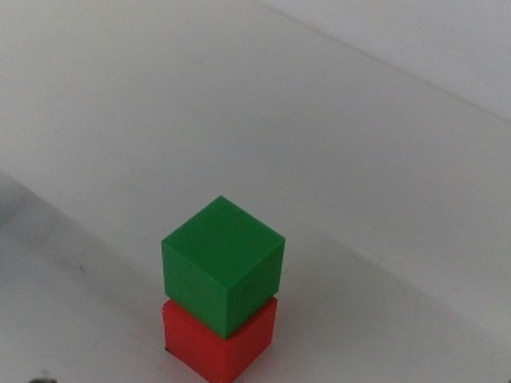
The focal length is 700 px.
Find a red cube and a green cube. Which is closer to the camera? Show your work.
Red cube: at (214, 356), depth ≈ 41.0 cm
Green cube: at (223, 249), depth ≈ 37.0 cm
Depths: 37.0 < 41.0
Answer: green cube
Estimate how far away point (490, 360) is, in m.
0.47
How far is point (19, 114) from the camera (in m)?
0.58
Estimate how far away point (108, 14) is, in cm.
67.8
